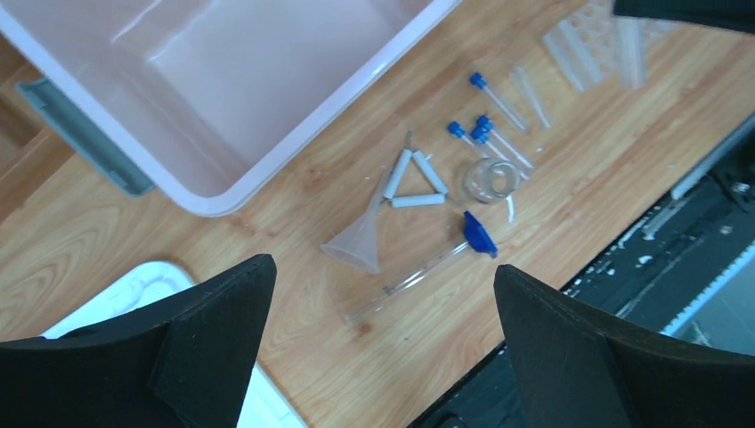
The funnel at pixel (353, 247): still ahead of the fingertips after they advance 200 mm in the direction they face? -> No
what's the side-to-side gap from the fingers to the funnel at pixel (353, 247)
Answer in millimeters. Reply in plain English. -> My estimate is 31 mm left.
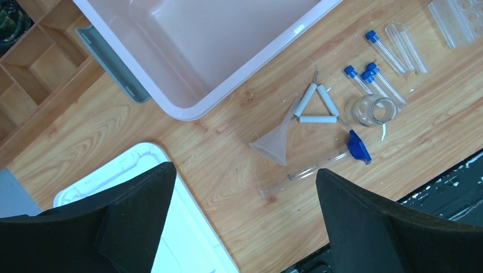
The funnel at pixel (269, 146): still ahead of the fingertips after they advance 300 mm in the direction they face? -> No
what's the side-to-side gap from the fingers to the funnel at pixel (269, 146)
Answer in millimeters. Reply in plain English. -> My estimate is 31 mm right.
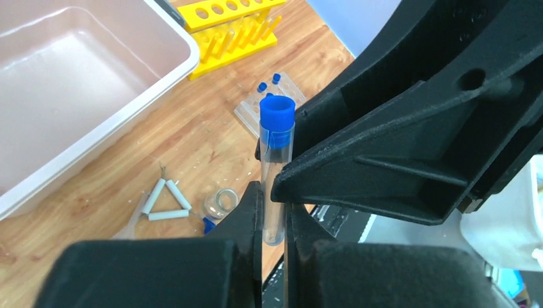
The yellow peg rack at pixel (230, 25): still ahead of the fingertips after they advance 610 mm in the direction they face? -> No
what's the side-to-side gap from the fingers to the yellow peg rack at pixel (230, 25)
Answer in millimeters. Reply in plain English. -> My estimate is 88 mm left.
